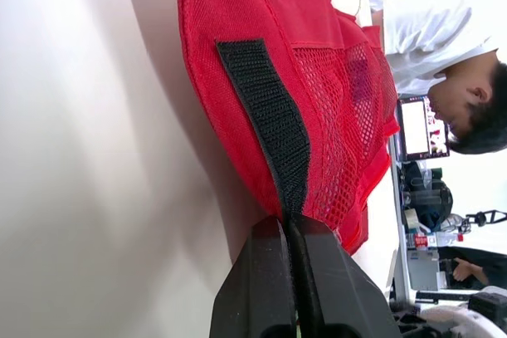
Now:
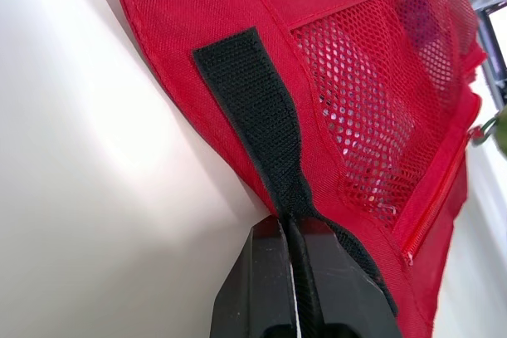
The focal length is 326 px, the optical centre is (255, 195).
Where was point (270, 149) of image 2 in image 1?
moved
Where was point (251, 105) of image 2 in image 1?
moved
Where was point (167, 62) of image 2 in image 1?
moved
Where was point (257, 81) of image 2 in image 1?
moved
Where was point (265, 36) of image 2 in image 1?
moved
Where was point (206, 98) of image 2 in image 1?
moved
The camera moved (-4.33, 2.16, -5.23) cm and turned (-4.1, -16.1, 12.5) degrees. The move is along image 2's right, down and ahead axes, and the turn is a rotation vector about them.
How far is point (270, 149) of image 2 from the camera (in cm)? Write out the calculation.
In image 1: it moved, so can't triangulate
Depth ≈ 9.7 cm
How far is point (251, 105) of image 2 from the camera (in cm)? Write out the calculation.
In image 1: it moved, so can't triangulate
Depth ≈ 9.5 cm
